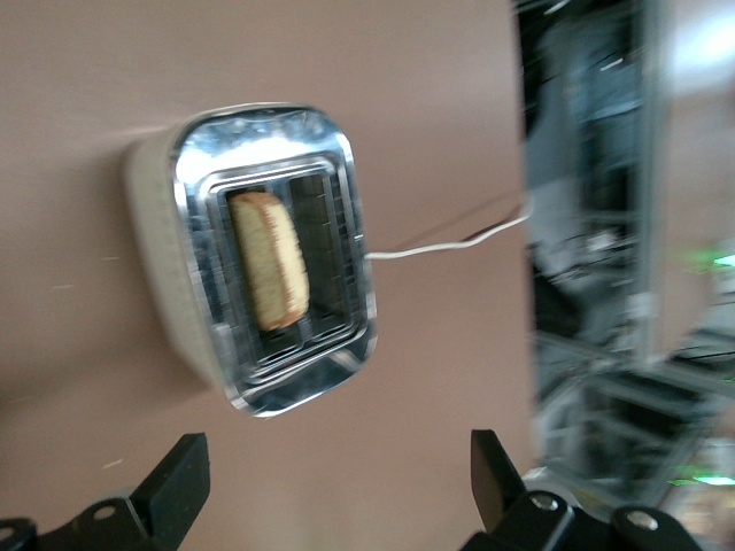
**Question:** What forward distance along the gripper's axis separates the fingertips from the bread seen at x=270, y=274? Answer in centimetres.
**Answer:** 16

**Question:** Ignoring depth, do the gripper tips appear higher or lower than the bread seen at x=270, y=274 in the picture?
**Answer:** lower

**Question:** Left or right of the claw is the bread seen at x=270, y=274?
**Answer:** left

